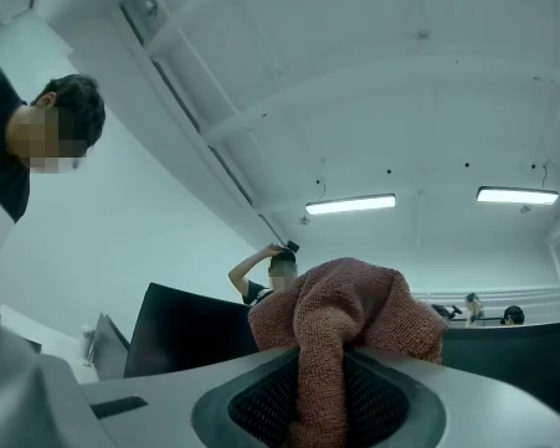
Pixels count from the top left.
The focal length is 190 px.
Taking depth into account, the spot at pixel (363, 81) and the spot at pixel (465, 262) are 2.92 meters apart.
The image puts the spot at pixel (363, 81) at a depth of 1.54 meters.
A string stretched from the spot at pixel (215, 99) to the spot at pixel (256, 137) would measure 0.77 meters.
